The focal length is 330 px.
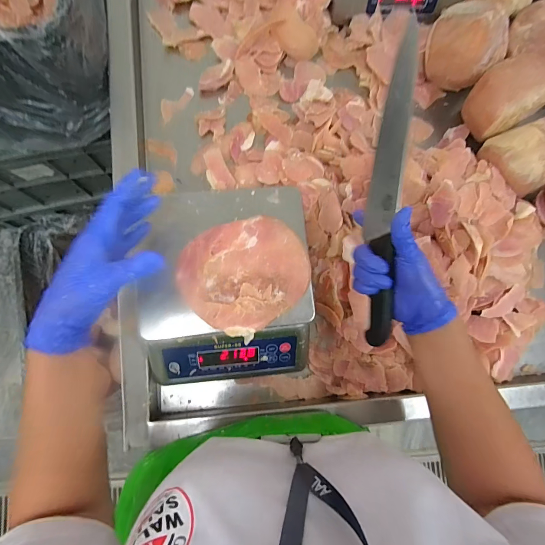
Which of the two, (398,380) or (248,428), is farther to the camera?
(398,380)

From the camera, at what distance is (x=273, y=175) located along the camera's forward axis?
525 millimetres

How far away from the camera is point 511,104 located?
1.728ft

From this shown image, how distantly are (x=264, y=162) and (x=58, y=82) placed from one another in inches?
12.09

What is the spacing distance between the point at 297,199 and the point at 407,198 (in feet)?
0.566

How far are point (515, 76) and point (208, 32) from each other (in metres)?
0.493

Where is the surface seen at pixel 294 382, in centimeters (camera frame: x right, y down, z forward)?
(3.4, 16.9, 50.6)

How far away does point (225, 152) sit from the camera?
1.830ft

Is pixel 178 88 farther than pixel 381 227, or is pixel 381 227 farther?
pixel 178 88

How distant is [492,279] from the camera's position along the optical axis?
519 millimetres

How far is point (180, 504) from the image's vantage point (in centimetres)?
23.4

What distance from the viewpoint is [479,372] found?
1.113ft

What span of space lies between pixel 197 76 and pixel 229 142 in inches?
5.19

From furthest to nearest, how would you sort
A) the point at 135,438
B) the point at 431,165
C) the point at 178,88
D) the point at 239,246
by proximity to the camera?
the point at 178,88
the point at 431,165
the point at 135,438
the point at 239,246

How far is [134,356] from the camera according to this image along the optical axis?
462 millimetres

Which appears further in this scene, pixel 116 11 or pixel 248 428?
pixel 116 11

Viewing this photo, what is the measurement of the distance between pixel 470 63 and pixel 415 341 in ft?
1.539

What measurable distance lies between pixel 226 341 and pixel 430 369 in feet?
0.828

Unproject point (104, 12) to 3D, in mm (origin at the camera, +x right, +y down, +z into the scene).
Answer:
(-259, -399, 522)

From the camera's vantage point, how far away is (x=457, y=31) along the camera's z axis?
0.541 m

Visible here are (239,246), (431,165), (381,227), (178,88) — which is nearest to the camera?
(239,246)

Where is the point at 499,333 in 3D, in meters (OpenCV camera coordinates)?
(0.347, 0.095, 0.509)

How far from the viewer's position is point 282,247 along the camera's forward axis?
0.348 meters
